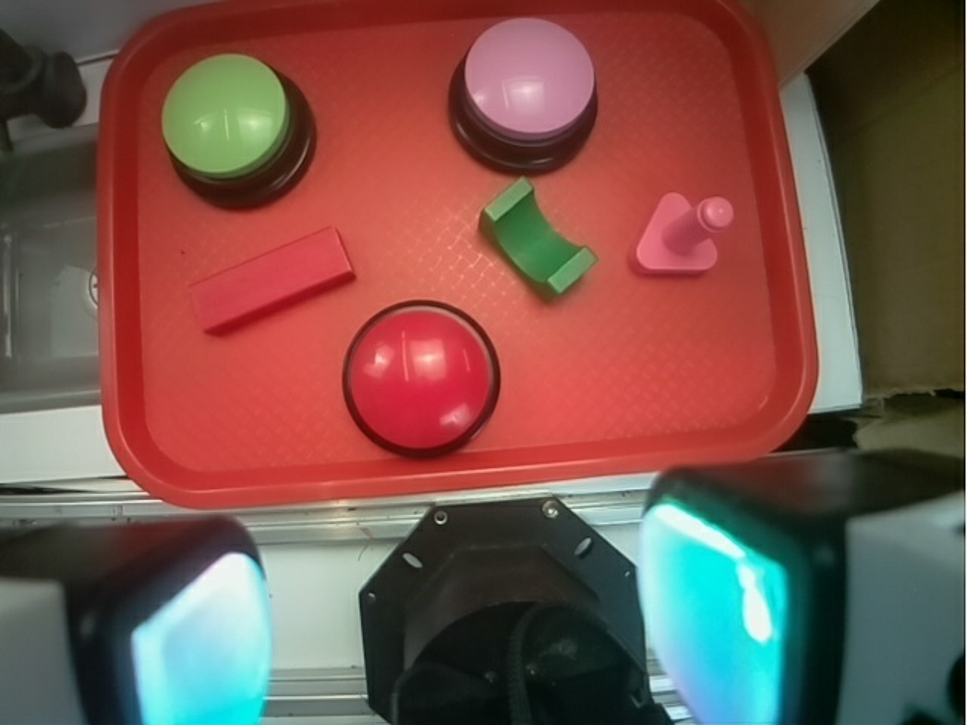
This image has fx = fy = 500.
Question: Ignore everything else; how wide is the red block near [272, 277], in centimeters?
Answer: For the red block near [272, 277], the width is 3.2 cm.

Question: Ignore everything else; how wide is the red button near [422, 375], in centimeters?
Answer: For the red button near [422, 375], the width is 8.0 cm.

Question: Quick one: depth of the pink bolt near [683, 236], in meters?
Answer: Seen from the camera, the pink bolt near [683, 236] lies at a depth of 0.271 m.

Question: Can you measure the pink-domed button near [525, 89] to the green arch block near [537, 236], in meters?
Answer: The 3D distance between the pink-domed button near [525, 89] and the green arch block near [537, 236] comes to 0.077 m.

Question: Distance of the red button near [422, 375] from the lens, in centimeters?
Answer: From the viewpoint of this photo, the red button near [422, 375] is 25.0 cm away.

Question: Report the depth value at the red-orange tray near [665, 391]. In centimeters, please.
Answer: In camera coordinates, the red-orange tray near [665, 391] has a depth of 28.9 cm.

